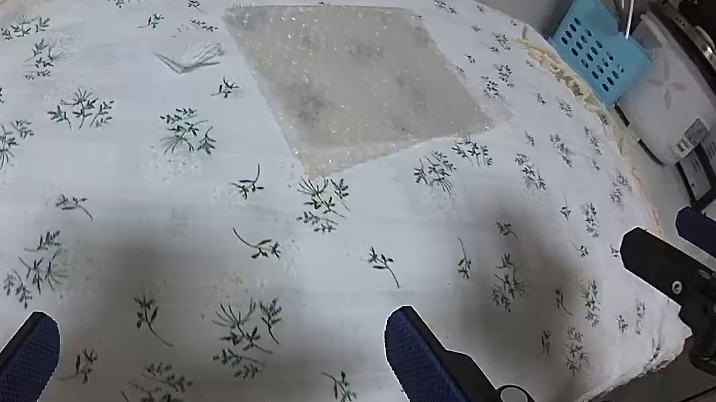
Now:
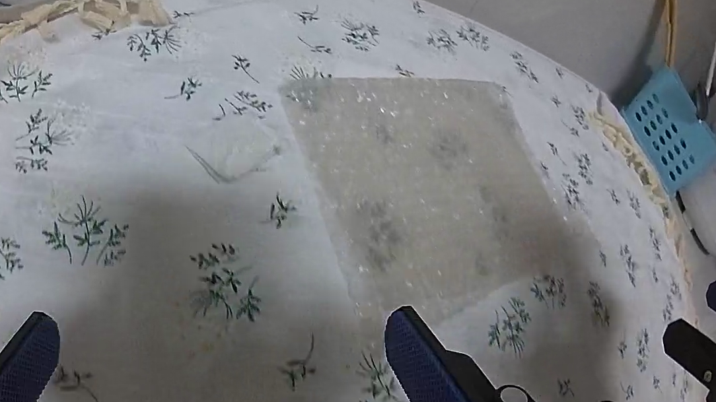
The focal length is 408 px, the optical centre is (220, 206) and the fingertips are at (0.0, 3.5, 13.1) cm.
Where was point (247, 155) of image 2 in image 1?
[199, 56]
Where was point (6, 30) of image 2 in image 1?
out of view
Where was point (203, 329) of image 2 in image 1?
[172, 161]
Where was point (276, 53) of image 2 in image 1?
out of view
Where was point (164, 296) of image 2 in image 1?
[142, 142]
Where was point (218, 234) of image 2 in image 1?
[180, 102]
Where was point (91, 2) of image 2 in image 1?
out of view
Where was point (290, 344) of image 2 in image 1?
[241, 169]
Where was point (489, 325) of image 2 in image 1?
[414, 168]
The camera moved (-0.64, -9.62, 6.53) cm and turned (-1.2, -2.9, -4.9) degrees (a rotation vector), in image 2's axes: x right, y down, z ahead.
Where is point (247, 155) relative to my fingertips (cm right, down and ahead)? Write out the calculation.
Same point in image 1: (199, 56)
Lens distortion: too large to triangulate
Depth by eye ≈ 24.4 cm
Right of the camera = (x - centre x) × depth / focal length = (247 - 220) × 24.4 / 408 = 1.6 cm
Down from the camera = (y - centre y) × depth / focal length = (155 - 206) × 24.4 / 408 = -3.0 cm
From the fingertips = (right, down, depth) - fingertips = (1.6, -3.0, 24.4) - (0.0, 3.5, 13.1) = (1.6, -6.5, 11.3) cm
Between the fingers? no
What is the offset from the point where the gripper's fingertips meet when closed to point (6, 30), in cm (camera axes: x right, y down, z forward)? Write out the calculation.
Same point in image 1: out of view, so can't triangulate
Depth by eye ≈ 25.8 cm
Right of the camera ≈ -16.3 cm
Down from the camera ≈ -13.5 cm
From the fingertips = (right, down, depth) - fingertips = (-16.3, -13.5, 25.8) - (0.0, 3.5, 13.1) = (-16.3, -17.0, 12.7) cm
Between the fingers? no
